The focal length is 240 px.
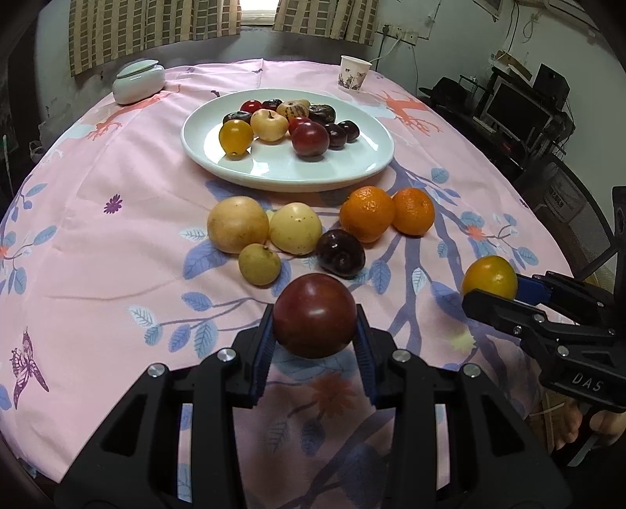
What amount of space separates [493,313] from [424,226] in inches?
4.47

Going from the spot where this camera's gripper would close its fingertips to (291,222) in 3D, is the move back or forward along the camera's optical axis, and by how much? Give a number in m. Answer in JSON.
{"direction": "forward", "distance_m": 0.032}

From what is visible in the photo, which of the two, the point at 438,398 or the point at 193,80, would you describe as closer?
the point at 438,398

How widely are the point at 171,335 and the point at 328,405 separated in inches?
4.13

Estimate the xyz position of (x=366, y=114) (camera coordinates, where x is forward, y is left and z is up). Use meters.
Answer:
(0.307, -0.079, 0.195)

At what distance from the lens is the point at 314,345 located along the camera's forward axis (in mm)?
94

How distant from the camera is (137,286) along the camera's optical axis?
0.140 meters

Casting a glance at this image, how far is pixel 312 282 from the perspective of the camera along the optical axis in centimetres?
10.5

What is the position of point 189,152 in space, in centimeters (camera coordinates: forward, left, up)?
(19.0, 11.5, 8.9)

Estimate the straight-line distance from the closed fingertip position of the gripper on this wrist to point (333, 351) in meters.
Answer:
0.034

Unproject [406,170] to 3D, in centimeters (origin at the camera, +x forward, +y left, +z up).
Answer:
(28.3, -12.1, 10.1)

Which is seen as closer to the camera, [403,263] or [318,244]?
[318,244]

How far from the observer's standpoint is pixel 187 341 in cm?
12.6

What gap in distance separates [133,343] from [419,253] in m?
0.238

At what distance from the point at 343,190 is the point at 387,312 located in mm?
127

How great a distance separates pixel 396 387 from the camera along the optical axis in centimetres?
6.6

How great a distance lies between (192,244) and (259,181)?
7.2 centimetres

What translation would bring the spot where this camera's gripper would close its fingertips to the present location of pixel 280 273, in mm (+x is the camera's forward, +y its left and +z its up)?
(36, 22, 17)

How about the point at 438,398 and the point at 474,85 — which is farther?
the point at 474,85

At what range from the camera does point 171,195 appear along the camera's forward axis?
196 millimetres

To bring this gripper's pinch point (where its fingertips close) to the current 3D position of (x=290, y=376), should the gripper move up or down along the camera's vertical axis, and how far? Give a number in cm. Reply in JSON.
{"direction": "down", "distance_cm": 3.9}

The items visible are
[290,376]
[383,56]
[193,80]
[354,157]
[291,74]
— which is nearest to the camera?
[290,376]

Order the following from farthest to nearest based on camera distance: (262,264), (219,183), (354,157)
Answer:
(354,157) → (219,183) → (262,264)

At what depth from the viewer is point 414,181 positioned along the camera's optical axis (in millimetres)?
266

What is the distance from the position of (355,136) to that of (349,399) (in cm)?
28.9

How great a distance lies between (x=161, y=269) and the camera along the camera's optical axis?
15.2cm

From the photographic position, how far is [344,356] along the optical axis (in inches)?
5.40
